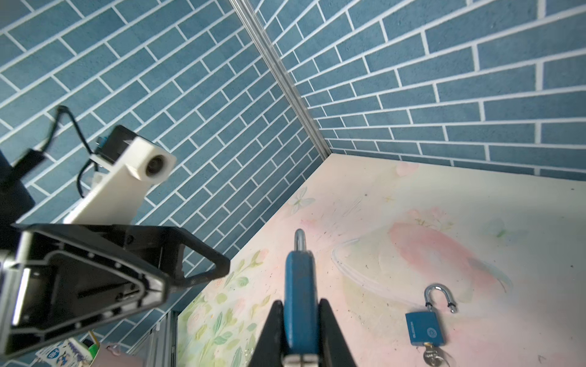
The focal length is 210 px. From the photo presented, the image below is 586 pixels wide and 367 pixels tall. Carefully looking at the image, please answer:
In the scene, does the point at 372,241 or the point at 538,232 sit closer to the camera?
the point at 538,232

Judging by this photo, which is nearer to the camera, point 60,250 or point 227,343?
point 60,250

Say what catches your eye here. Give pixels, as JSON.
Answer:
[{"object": "padlock", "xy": [299, 279]}]

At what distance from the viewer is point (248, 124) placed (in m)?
0.661

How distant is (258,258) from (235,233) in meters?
0.167

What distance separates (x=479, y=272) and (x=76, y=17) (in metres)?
0.864

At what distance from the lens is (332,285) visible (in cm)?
40.1

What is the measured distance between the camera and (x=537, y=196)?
311 mm

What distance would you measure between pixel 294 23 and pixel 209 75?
0.266 metres

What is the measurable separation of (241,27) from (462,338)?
791mm

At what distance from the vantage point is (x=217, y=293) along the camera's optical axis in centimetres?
58.3

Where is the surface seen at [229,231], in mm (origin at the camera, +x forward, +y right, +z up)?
(700, -232, -124)

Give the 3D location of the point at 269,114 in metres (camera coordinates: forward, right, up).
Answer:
(0.688, -0.093, 0.241)

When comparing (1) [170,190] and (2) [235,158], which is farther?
(2) [235,158]

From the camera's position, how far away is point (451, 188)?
400mm

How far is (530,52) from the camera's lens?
0.835 ft

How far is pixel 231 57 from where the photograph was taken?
1.967 ft

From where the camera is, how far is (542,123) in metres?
0.290
